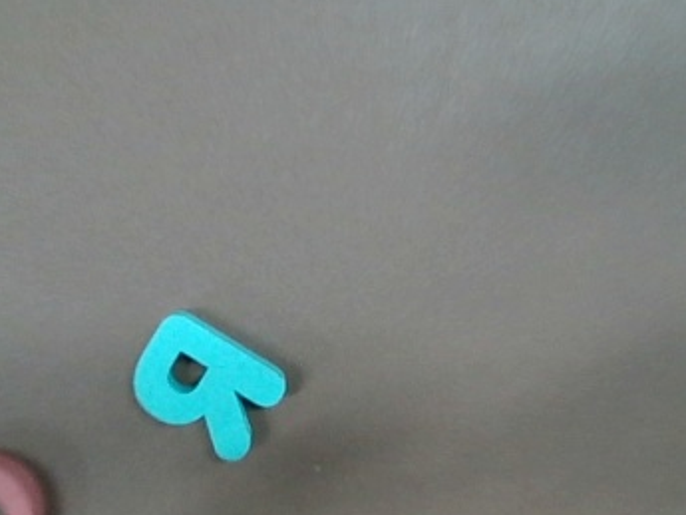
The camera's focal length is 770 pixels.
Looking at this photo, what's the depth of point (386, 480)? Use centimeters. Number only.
19.3

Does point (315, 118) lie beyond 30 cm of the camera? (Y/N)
N

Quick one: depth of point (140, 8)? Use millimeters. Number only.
182

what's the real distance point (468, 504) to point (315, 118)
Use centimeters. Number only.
10.4

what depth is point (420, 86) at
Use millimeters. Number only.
185

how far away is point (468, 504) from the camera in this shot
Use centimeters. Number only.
19.4

